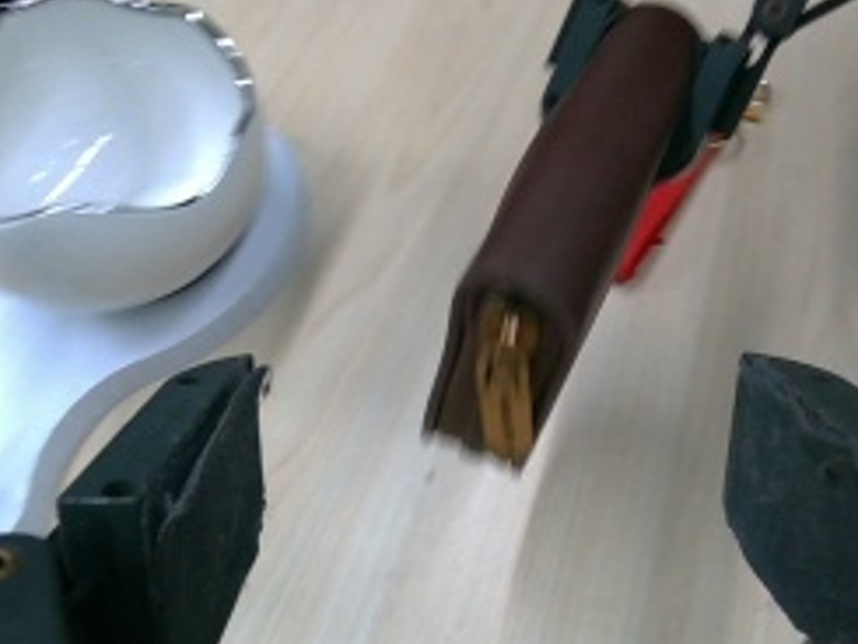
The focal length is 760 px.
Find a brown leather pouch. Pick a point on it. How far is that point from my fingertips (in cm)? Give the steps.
Where the fingertips would meet: pixel (499, 400), depth ≈ 11.4 cm
Brown leather pouch: pixel (534, 285), depth ≈ 14.5 cm
Forward = object depth − fingertip depth = 14.5 − 11.4 = 3.1 cm
Right of the fingertips ≈ 0.9 cm
Down from the fingertips ≈ -2.0 cm
Distance = √(forward² + right² + down²) = √(3.1² + 0.9² + (-2.0)²) = 3.8 cm
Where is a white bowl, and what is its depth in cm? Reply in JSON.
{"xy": [75, 127], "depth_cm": 33.3}
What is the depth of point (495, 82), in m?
0.389
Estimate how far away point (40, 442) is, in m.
0.294
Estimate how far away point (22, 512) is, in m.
0.279
